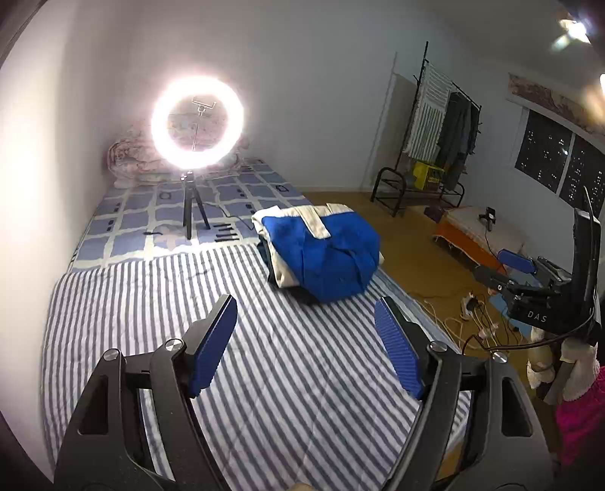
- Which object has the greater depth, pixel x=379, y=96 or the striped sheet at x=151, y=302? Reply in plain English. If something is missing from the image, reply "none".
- In this photo, of pixel x=379, y=96 and the striped sheet at x=151, y=302, the more distant one is pixel x=379, y=96.
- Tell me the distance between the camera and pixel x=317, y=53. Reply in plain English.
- By my estimate, pixel x=317, y=53 is 125.4 centimetres from the camera.
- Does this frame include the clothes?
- Yes
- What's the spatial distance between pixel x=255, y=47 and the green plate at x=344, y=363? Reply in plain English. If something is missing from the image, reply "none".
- none
